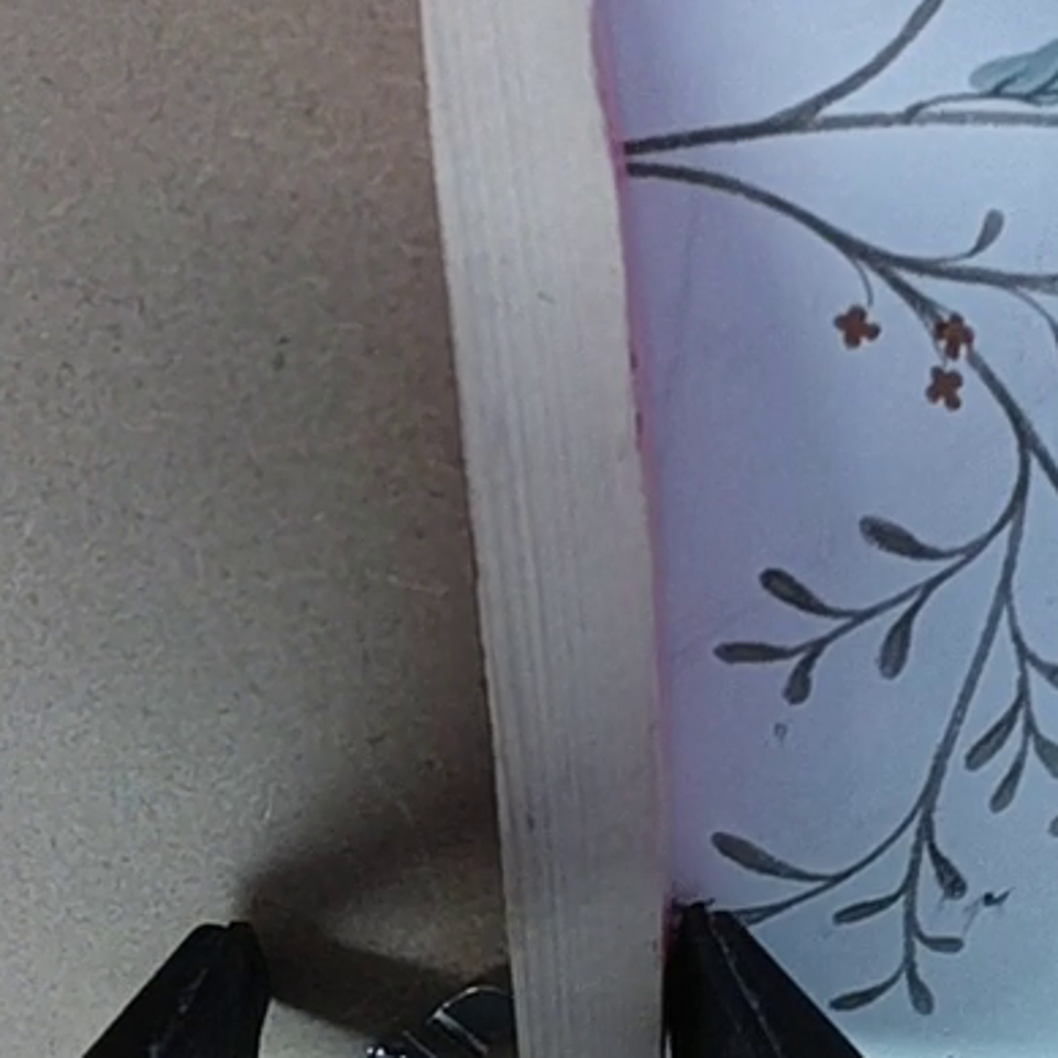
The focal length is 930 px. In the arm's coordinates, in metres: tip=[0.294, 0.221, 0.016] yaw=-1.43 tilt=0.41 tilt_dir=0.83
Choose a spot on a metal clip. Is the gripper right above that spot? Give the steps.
Metal clip: pixel (477, 1018)
Where the gripper would land: (466, 954)
Gap right in the picture ≈ 0.002 m
Gap up in the picture ≈ -0.009 m
Picture right, in the arm's axes = (cos(yaw), sin(yaw)) = (cos(-1.43), sin(-1.43)) = (0.140, -0.990)
Picture up, in the arm's axes = (-sin(yaw), cos(yaw)) = (0.990, 0.140)
Move = gap right * picture right + gap up * picture up = 0.002 * (0.140, -0.990) + (-0.009) * (0.990, 0.140) = (-0.009, -0.003) m
Target = tip + move = (0.294, 0.221) + (-0.009, -0.003) = (0.285, 0.218) m
Distance to move = sqrt((-0.009)^2 + (-0.003)^2) = 0.009 m
Lined up (within 0.02 m)? 0.009 < 0.02, so yes
